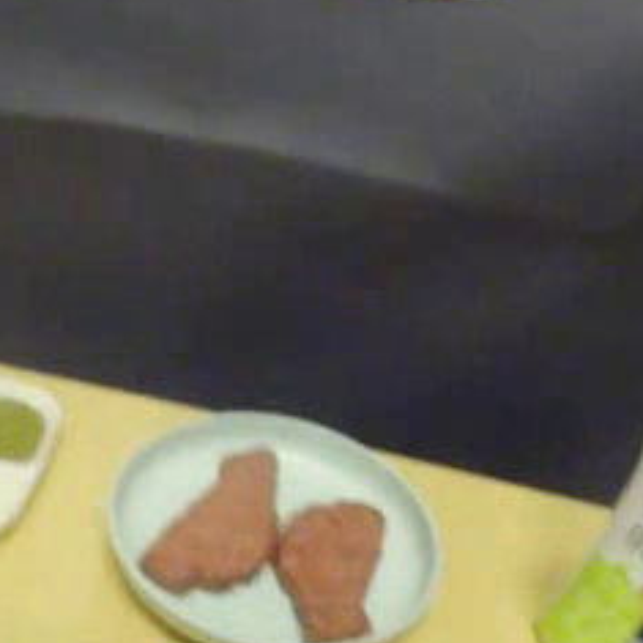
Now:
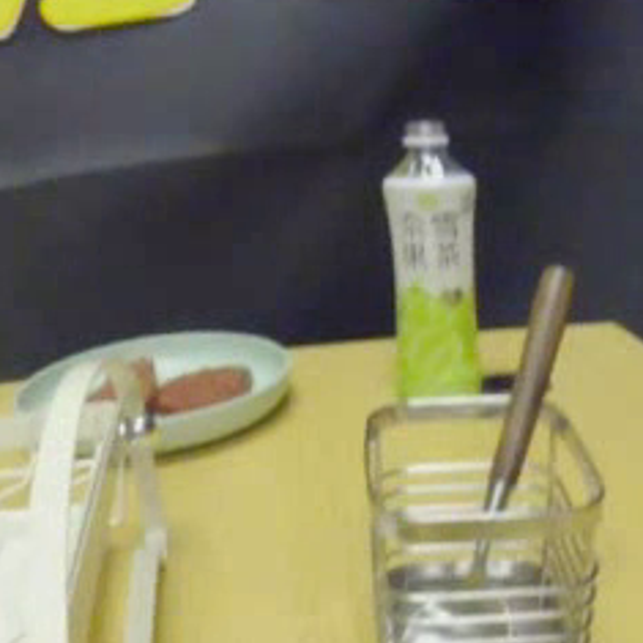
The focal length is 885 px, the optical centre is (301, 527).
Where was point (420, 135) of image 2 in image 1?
out of view
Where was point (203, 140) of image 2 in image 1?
[434, 164]
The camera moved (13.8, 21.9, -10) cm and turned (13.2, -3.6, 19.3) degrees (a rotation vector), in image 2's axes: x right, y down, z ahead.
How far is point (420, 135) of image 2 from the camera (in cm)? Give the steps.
In image 1: out of view, so can't triangulate
Estimated depth ≈ 49.7 cm
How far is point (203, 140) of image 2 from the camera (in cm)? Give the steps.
In image 1: (434, 164)
Lens distortion: too large to triangulate
Estimated depth ≈ 71.8 cm
